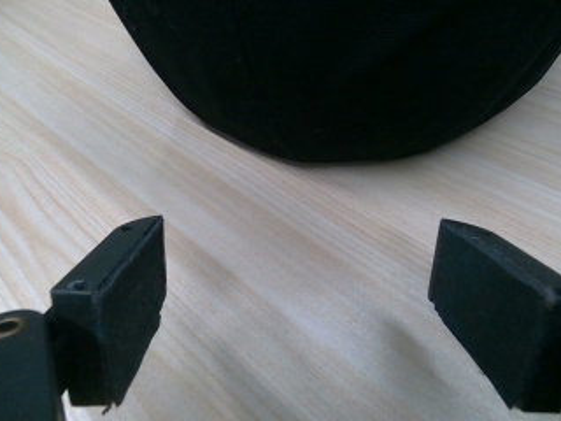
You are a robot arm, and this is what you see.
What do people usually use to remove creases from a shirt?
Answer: An iron
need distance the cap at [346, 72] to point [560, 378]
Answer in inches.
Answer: 3.4 in.
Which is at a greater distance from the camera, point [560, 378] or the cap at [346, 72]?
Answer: The cap at [346, 72].
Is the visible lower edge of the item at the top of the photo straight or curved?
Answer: Its lower edge is curved.
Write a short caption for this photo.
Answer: Gripper approaching an object on a table
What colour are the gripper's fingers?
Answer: The gripper's fingers are black.
